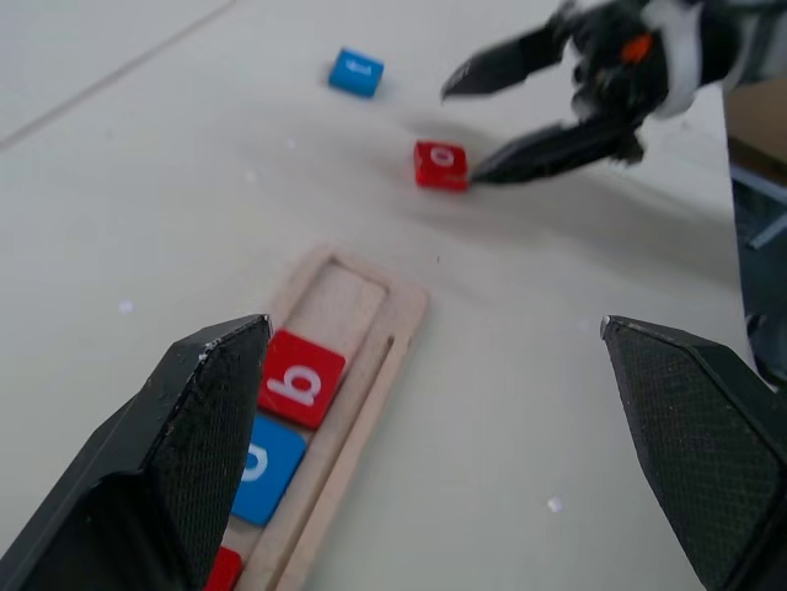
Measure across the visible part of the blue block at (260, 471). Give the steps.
Real size ≈ 3.1 cm
Endpoints: (239, 516), (283, 427)
Size in the image = sqrt((283 - 239)^2 + (516 - 427)^2) = 99 px
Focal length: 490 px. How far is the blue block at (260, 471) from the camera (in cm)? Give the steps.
Depth = focal length * real size / size in the image = 490 * 3.1 / 99 = 15.3 cm
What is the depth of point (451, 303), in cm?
23.0
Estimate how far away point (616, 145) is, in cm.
24.6
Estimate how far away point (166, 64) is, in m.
0.28
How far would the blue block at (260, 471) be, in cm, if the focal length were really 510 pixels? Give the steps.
Depth = focal length * real size / size in the image = 510 * 3.1 / 99 = 16.0 cm
